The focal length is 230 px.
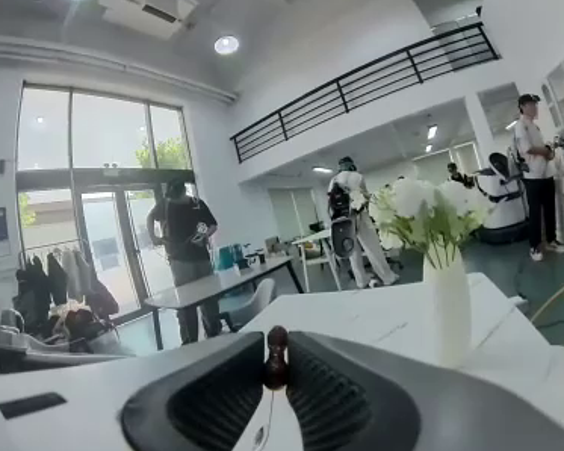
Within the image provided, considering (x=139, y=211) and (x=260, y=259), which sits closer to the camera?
(x=260, y=259)

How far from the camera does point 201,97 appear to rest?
5285 mm

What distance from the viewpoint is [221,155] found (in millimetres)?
5544

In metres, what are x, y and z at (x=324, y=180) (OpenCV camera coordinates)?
(1.520, -1.596, 8.016)

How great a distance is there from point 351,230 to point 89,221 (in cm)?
404.2

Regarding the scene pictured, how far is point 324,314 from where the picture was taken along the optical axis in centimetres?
62.6

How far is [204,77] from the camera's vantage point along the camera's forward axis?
507.5 centimetres

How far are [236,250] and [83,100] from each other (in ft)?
13.746

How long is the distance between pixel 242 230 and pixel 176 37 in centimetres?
495.4

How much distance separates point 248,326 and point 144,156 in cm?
472.9

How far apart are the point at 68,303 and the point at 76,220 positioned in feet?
4.407

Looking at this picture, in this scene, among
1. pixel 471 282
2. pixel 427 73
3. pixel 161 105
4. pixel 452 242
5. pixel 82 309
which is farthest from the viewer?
pixel 161 105

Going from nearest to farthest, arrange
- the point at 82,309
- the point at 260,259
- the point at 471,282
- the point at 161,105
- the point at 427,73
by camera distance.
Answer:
the point at 471,282, the point at 260,259, the point at 82,309, the point at 427,73, the point at 161,105

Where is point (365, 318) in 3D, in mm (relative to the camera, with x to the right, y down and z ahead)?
(212, 237, 543)

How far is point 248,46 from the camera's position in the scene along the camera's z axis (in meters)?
5.080

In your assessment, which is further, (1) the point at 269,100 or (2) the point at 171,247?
(1) the point at 269,100

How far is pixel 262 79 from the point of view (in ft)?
16.710

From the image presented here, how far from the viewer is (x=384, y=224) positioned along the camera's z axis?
289 millimetres

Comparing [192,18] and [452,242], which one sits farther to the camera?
[192,18]

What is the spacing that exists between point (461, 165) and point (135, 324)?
9634 mm

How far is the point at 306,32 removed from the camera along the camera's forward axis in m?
4.222

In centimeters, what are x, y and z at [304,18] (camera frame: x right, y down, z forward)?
(54.8, -470.8, 413.7)

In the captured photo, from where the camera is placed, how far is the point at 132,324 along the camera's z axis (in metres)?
3.310
